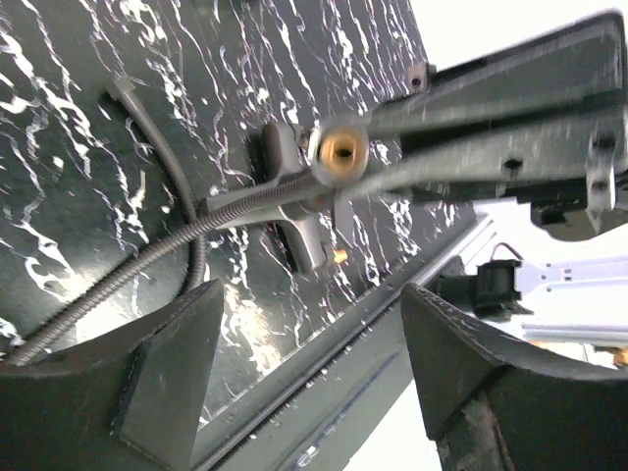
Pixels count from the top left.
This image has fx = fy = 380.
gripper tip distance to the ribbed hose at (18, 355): 24 centimeters
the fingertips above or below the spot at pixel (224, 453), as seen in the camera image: above
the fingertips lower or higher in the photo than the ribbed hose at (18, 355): higher
